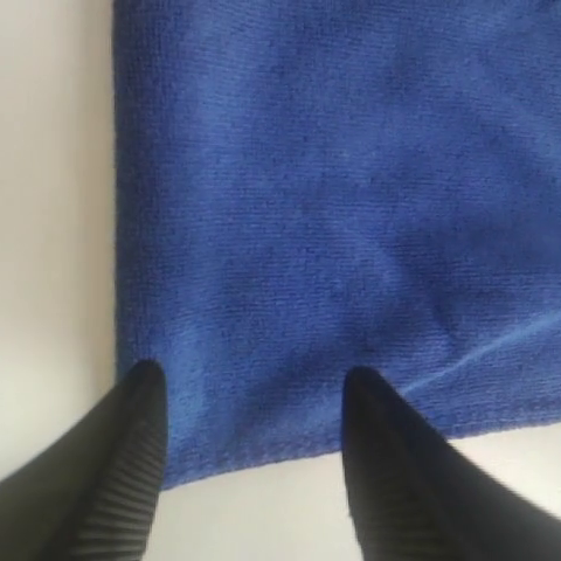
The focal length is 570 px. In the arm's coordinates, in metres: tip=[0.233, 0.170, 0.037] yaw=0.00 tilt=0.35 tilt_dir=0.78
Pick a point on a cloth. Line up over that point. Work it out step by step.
Cloth: at (351, 210)
Going straight down, the gripper lands at: (227, 371)
Error right in the image ≈ 0.032 m
Error up in the image ≈ 0.040 m
Image right, in the arm's axes = (cos(yaw), sin(yaw)) = (cos(0.00), sin(0.00)) = (1.000, 0.000)
Image up, in the arm's axes = (-sin(yaw), cos(yaw)) = (0.000, 1.000)
Move = error right × image right + error up × image up = 0.032 × (1.000, 0.000) + 0.040 × (0.000, 1.000) = (0.032, 0.040) m
New position = tip + move = (0.233, 0.170) + (0.032, 0.040) = (0.265, 0.210) m
Distance to move = √(0.032² + 0.040²) = 0.051 m
Lined up already (within 0.02 m)? 0.051 ≥ 0.02, so no
